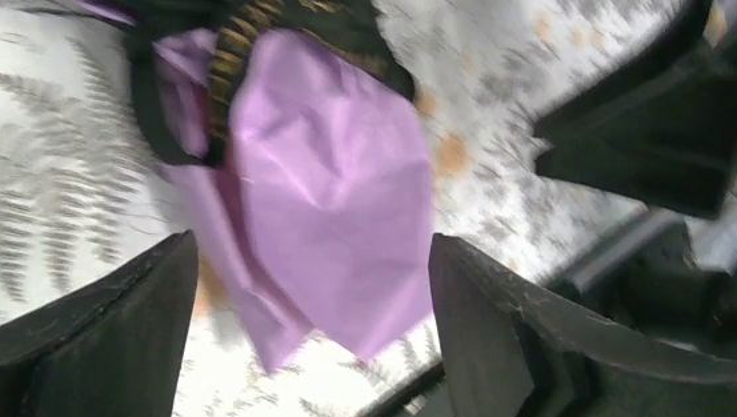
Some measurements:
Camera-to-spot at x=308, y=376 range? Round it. approx. 12 in
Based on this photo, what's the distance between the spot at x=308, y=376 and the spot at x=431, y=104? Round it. approx. 7 in
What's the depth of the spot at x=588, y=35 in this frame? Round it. approx. 19 in
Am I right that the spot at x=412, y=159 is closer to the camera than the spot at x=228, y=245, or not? no
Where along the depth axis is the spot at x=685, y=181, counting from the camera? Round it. approx. 10 in
